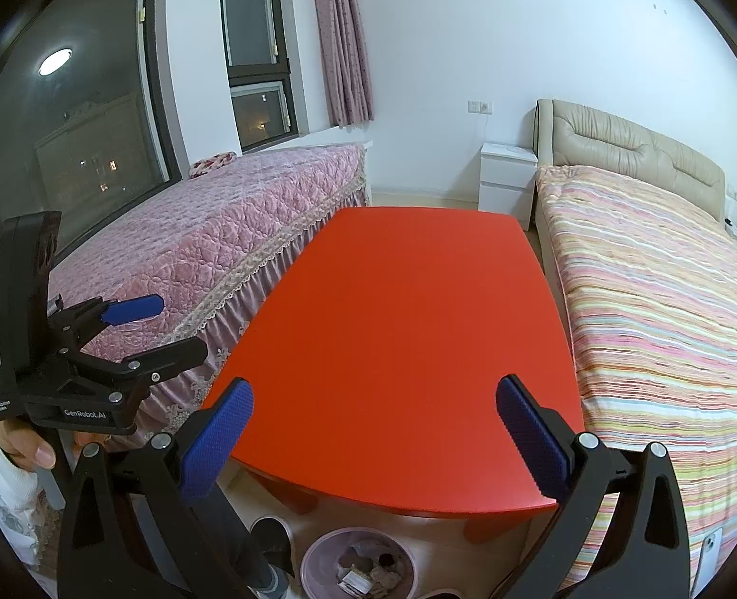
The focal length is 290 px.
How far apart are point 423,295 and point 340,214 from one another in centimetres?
43.5

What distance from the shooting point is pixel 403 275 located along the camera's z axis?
0.558 m

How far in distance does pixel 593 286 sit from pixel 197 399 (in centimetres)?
91.8

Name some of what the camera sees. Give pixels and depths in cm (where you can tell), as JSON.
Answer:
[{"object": "red table", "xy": [400, 322], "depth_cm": 46.1}, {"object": "pink waste bin", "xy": [313, 567]}]

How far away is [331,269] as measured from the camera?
1.967 ft

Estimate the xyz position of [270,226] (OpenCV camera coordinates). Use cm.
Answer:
(-21.3, -15.8, 60.0)

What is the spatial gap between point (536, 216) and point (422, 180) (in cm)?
94.6

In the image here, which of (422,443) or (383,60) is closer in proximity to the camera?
(422,443)

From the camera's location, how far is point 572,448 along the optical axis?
63 mm

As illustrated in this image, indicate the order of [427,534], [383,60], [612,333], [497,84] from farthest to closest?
1. [383,60]
2. [497,84]
3. [427,534]
4. [612,333]

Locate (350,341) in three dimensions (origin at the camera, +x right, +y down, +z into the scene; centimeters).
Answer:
(-2.7, 6.4, 43.9)

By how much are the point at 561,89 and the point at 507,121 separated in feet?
1.607

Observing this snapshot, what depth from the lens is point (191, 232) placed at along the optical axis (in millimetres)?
440

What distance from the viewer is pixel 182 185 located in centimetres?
85.0

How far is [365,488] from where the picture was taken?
26.8 cm

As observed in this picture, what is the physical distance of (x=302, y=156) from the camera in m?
0.824

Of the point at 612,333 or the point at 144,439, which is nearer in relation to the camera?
the point at 144,439

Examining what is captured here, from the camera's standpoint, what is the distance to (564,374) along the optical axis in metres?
0.340
